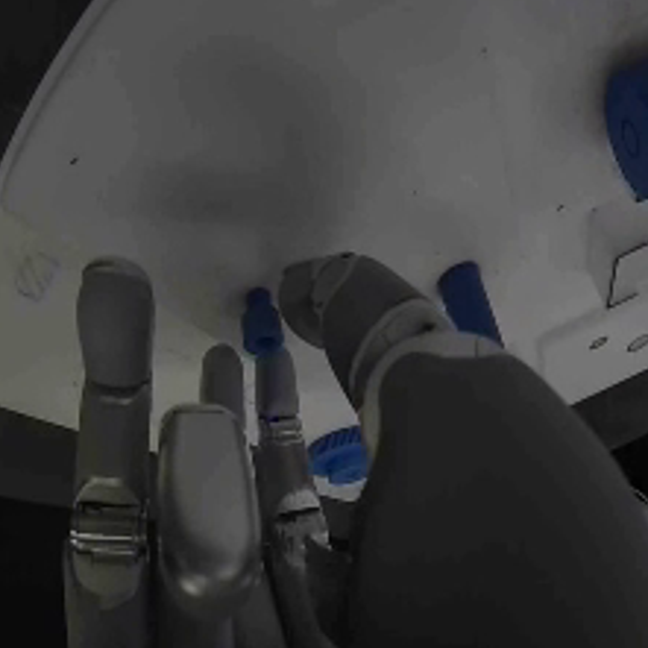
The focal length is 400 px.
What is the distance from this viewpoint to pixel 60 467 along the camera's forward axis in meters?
0.21

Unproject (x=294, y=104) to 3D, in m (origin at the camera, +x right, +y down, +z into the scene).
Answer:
(-0.007, -0.040, 0.086)

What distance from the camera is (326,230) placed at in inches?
4.57

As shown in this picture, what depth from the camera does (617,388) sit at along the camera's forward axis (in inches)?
12.50

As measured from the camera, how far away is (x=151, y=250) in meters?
0.10

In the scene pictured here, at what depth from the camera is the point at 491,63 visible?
95mm

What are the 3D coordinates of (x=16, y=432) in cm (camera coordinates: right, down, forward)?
(-16.8, 3.7, 17.7)

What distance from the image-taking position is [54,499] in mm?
247

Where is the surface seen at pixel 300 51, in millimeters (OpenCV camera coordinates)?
(-5, -46, 78)

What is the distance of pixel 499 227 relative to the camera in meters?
0.13

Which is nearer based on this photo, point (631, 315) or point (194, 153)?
point (194, 153)

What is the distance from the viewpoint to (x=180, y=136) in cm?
8.5

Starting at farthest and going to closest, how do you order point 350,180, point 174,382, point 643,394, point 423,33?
1. point 643,394
2. point 174,382
3. point 350,180
4. point 423,33

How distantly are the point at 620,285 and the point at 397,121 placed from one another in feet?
0.42

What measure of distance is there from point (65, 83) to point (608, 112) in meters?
0.14

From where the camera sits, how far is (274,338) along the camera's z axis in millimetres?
128

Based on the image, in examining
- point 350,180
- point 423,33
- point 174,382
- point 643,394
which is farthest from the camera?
point 643,394

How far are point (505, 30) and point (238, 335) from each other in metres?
0.11

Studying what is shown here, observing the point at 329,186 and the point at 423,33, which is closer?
the point at 423,33

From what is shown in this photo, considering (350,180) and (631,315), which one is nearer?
(350,180)

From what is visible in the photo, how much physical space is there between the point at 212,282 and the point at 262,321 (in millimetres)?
18

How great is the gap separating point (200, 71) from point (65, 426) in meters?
0.17

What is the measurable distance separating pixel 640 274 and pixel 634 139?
0.07m
